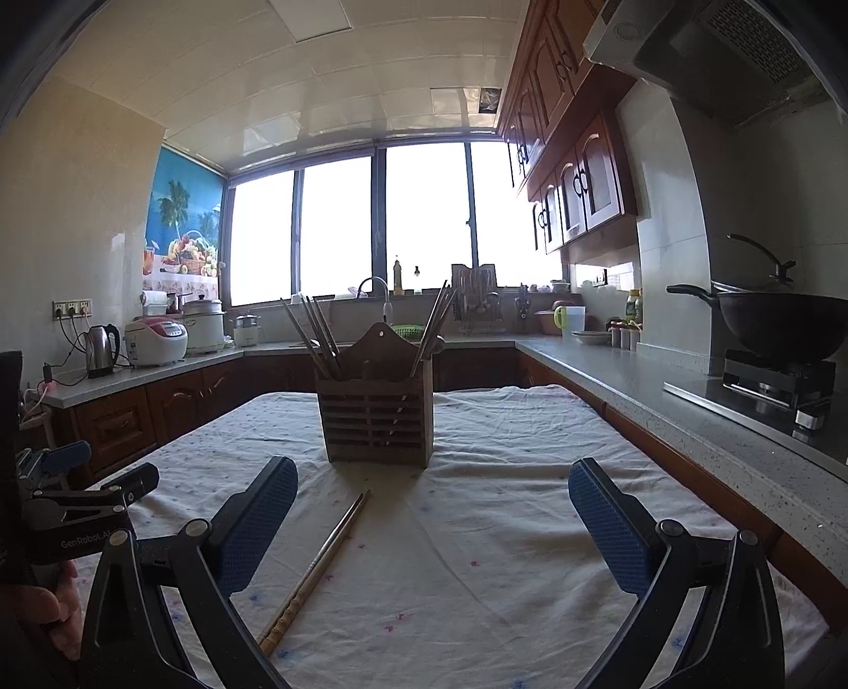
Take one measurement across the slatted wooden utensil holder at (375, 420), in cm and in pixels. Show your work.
Actual size ≈ 18.7 cm
Opposite edges: (374, 326), (374, 461)
Apparent size = 461 − 326 = 135 px
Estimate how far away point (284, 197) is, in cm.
214.4
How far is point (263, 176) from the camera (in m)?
2.089
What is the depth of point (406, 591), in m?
0.196
